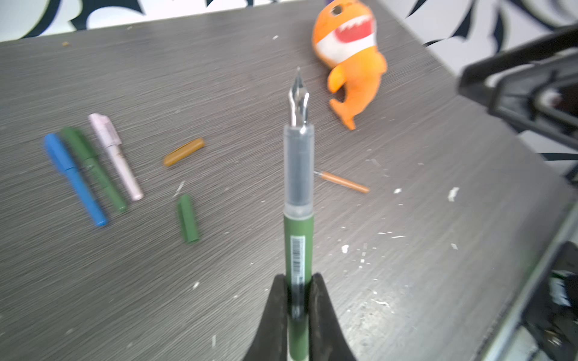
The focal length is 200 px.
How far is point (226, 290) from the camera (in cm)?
23.9
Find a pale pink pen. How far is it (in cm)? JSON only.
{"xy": [101, 123], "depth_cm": 27.8}
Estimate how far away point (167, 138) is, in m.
0.300
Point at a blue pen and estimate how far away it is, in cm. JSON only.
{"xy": [63, 159], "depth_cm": 25.1}
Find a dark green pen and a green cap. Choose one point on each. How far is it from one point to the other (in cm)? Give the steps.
Dark green pen: at (81, 147), depth ≈ 26.2 cm
Green cap: at (185, 212), depth ≈ 25.6 cm
Difference across the image ≈ 16.0 cm
Depth difference = 26.2 − 25.6 = 0.6 cm
Distance = √(difference across the image² + depth difference²) = √(16.0² + 0.6²) = 16.0 cm
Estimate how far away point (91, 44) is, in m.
0.342
